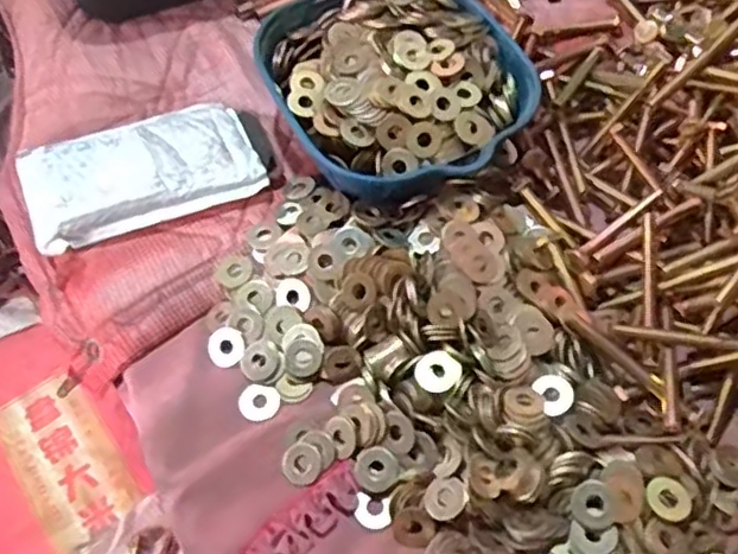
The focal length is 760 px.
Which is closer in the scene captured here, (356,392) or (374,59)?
(356,392)

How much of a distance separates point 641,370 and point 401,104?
23.6 cm

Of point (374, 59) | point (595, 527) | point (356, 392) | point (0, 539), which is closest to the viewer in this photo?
point (595, 527)

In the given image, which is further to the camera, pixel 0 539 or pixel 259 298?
pixel 0 539

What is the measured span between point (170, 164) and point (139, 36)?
155 mm

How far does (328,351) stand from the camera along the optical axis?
0.498m

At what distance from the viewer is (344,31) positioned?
1.824ft

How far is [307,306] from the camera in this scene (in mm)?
513

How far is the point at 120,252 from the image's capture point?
0.528 m

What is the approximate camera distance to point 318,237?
520 millimetres

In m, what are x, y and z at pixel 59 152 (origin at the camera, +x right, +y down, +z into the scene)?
(-0.225, -0.092, 0.544)

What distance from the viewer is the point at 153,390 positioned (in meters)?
0.494

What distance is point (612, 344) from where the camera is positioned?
0.498 meters

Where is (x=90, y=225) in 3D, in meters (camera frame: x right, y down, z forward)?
(-0.192, -0.036, 0.518)

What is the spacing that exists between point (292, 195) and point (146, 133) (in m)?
0.120

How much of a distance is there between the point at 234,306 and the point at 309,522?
5.99 inches

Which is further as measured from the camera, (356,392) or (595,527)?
(356,392)

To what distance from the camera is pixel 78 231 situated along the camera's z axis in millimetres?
517

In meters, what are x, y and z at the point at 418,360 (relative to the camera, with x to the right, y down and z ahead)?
(0.031, 0.051, 0.478)

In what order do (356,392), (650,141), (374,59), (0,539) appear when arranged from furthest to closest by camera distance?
1. (0,539)
2. (650,141)
3. (374,59)
4. (356,392)

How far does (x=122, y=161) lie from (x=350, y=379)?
226 millimetres

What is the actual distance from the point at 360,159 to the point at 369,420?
175mm

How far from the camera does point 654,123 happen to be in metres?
0.597
